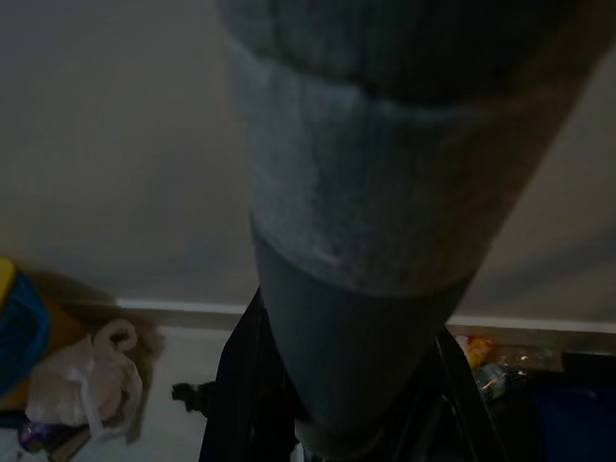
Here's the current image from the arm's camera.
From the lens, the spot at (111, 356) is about 66.7 cm away.
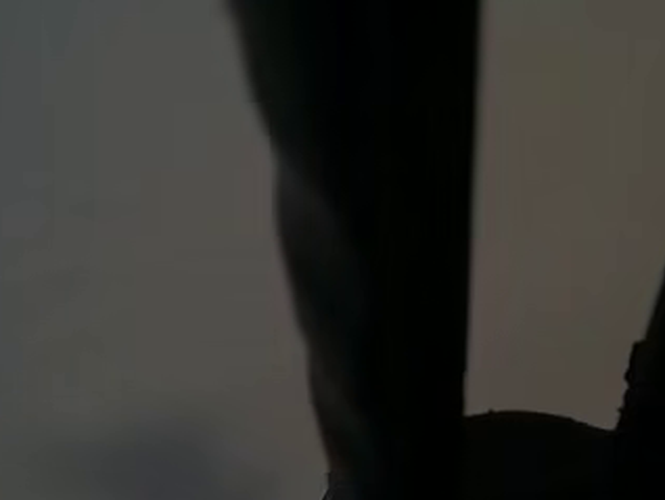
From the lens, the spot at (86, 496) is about 38.3 cm away.
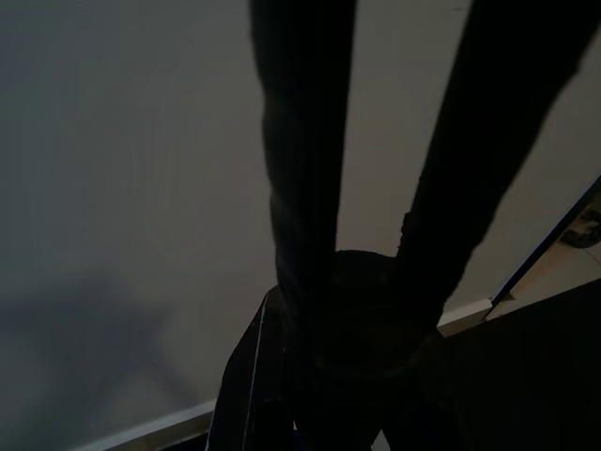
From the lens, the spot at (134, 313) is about 32.8 cm away.
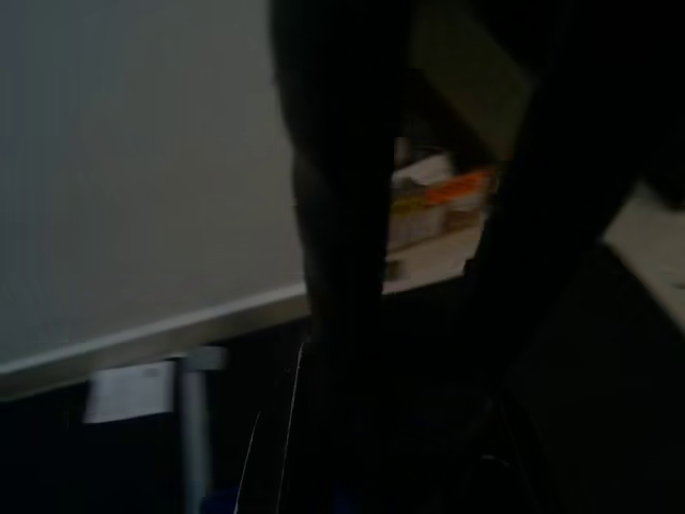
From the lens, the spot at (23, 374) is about 58.8 cm away.
